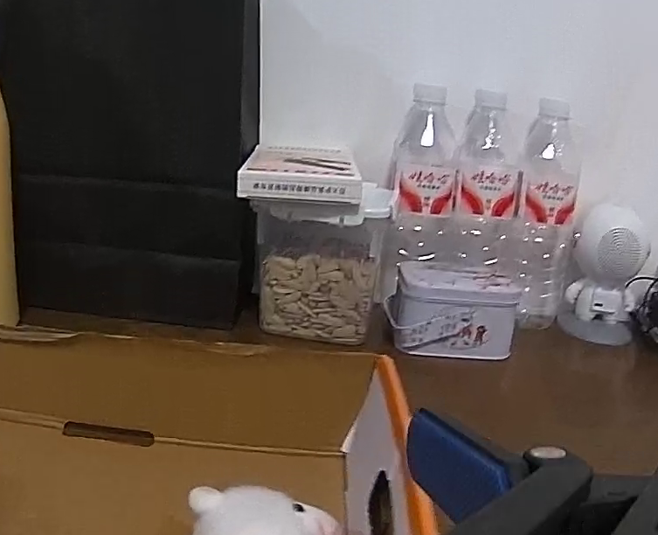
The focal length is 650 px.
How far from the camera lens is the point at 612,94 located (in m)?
0.622

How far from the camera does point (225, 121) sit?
0.526 metres

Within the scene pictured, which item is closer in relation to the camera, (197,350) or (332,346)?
(197,350)

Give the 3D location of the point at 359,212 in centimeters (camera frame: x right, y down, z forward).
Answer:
(2.5, -4.3, 51.2)

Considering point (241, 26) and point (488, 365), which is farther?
point (488, 365)

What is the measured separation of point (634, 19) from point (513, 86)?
163 millimetres

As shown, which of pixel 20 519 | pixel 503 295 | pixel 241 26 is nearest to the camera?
pixel 20 519

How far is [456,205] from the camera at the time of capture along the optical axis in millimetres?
611

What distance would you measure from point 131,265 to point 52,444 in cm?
23.0

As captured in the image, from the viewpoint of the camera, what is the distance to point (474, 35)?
0.611 meters

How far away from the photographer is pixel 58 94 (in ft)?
1.762

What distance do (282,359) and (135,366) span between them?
0.087m

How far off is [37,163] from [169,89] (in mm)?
148

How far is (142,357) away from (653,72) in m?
0.583

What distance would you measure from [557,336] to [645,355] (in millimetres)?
95

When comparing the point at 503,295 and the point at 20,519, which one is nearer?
the point at 20,519

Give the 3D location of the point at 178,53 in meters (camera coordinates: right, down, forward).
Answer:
(-0.122, -0.181, 0.517)

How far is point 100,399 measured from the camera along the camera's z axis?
1.227 feet

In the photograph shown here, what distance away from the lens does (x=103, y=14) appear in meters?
0.516

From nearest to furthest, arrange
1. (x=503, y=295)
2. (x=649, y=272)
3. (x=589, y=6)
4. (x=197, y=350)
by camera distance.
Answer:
(x=197, y=350) < (x=503, y=295) < (x=589, y=6) < (x=649, y=272)

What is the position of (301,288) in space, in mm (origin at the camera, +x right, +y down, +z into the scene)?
(-24, 18, 551)

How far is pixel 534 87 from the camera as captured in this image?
62.3 centimetres

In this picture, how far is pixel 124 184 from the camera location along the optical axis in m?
0.546
